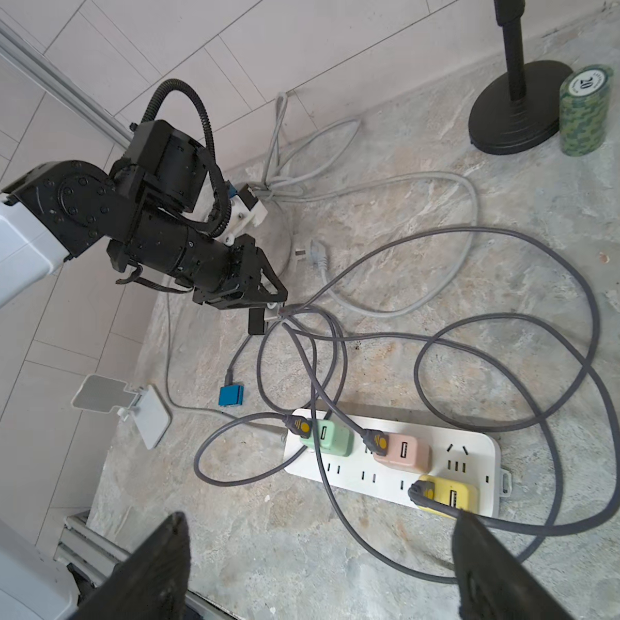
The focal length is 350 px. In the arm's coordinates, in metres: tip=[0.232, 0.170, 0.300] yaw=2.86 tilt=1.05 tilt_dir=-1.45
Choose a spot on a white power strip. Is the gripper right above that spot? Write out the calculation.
White power strip: pixel (473, 456)
Spot straight below the gripper: (496, 519)
Error right in the picture: about -0.005 m
Error up in the picture: about 0.047 m
Picture right, in the arm's axes = (cos(yaw), sin(yaw)) = (cos(2.86), sin(2.86)) = (-0.961, 0.278)
Picture up, in the arm's axes = (-sin(yaw), cos(yaw)) = (-0.278, -0.961)
Move = error right * picture right + error up * picture up = -0.005 * (-0.961, 0.278) + 0.047 * (-0.278, -0.961) = (-0.008, -0.047) m
Goal = tip + move = (0.232, 0.170) + (-0.008, -0.047) = (0.224, 0.123) m
Distance to move = sqrt((-0.008)^2 + (-0.047)^2) = 0.048 m
Lined up (within 0.02 m)? 0.048 >= 0.02, so no
